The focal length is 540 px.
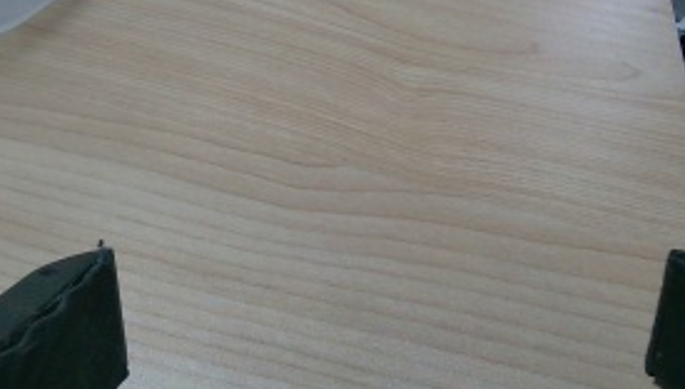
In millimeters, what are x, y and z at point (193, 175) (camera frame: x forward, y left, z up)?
(180, 50, 6)

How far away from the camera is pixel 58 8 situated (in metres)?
0.230

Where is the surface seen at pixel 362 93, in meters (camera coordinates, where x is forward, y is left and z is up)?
(0.214, -0.008, 0.039)

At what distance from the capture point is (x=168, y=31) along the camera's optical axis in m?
0.227

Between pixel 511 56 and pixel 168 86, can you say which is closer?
pixel 168 86

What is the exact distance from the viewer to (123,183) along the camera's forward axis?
0.175 metres

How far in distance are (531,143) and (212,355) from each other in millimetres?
138

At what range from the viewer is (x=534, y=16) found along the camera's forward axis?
0.259m

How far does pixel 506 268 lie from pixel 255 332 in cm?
8.0

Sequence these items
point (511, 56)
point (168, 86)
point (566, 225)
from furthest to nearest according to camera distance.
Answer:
1. point (511, 56)
2. point (168, 86)
3. point (566, 225)

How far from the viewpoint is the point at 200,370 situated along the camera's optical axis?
13.9 cm

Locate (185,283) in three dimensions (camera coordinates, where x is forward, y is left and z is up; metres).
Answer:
(0.154, 0.045, -0.026)

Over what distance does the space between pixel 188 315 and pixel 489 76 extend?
0.155 meters

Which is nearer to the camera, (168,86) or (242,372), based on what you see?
(242,372)

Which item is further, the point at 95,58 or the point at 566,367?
the point at 95,58

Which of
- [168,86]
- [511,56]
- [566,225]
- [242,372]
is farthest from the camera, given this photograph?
[511,56]

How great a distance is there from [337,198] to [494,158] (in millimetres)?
61

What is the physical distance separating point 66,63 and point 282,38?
3.35 inches

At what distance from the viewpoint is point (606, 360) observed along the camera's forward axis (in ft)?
0.500

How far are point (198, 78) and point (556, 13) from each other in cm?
17.0

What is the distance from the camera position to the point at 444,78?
0.225 metres

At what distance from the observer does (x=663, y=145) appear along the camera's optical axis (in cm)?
21.1

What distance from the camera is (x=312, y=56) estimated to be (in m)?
0.226
